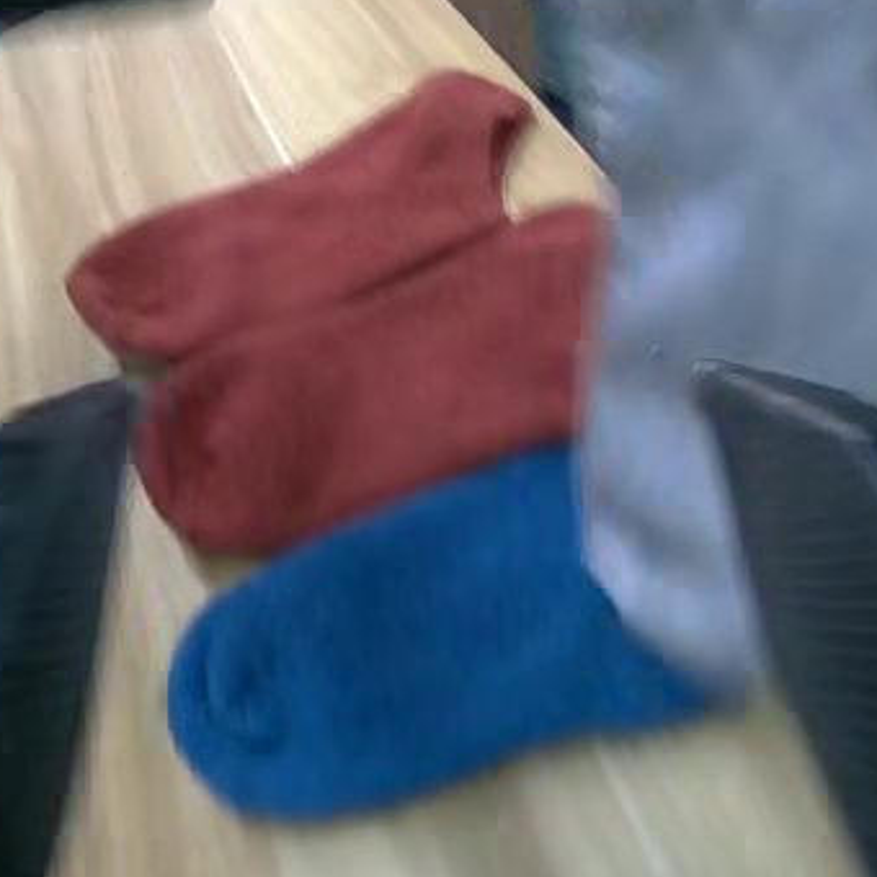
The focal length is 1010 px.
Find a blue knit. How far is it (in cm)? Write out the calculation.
Pixel: (432, 640)
Opposite edges: (363, 521), (463, 778)
Size in pixels = √((463 - 363)² + (778 - 521)²) = 276 px
Actual size ≈ 7.7 cm
Distance = focal length · actual size / size in pixels = 1010 · 7.7 / 276 = 28.2 cm
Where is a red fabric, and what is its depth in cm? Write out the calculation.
Pixel: (285, 246)
Opposite edges: (99, 332), (527, 120)
Size in pixels = √((527 - 99)² + (332 - 120)²) = 478 px
Actual size ≈ 19.0 cm
Distance = focal length · actual size / size in pixels = 1010 · 19.0 / 478 = 40.1 cm
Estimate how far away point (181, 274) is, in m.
0.389
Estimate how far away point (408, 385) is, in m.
0.337
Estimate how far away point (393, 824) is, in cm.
25.8
